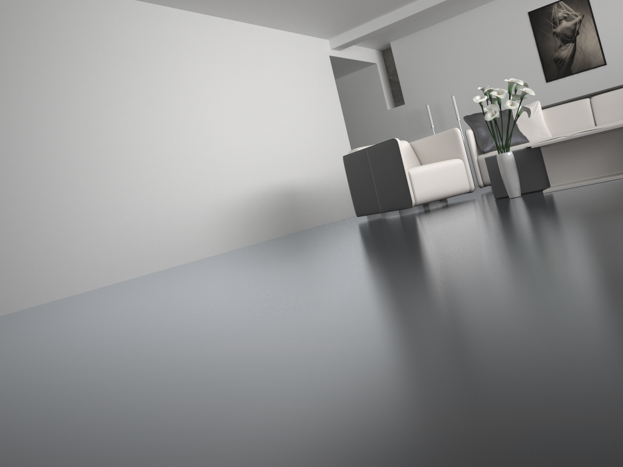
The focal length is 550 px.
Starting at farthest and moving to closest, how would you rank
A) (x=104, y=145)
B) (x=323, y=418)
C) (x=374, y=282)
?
(x=104, y=145) > (x=374, y=282) > (x=323, y=418)

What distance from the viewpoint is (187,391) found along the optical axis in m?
0.94

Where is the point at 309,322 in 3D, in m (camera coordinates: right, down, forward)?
(0.00, 0.20, 1.26)

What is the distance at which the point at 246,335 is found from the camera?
4.19 feet

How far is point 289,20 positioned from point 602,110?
3.60 metres

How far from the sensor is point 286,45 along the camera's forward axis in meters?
6.73

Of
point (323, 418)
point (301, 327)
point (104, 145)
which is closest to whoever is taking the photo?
point (323, 418)

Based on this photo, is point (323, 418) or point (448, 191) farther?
point (448, 191)

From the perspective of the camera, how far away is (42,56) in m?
4.15

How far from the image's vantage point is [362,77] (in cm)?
883

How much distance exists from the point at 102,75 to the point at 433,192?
3.00 metres

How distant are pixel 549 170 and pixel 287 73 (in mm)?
3831

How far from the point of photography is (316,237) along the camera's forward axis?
4.44m

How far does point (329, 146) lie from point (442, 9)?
8.23ft

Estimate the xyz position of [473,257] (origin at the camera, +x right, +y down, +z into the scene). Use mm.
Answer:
(470, 69, 1622)

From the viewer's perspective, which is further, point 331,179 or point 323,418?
point 331,179

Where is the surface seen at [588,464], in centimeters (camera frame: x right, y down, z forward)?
(22, 18, 47)

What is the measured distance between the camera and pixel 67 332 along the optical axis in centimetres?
207

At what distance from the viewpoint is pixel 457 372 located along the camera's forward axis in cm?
74

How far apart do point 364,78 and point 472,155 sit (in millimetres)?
3780

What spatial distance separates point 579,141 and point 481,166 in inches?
75.1

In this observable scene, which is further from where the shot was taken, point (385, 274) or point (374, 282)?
point (385, 274)

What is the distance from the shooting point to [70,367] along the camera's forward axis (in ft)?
4.50
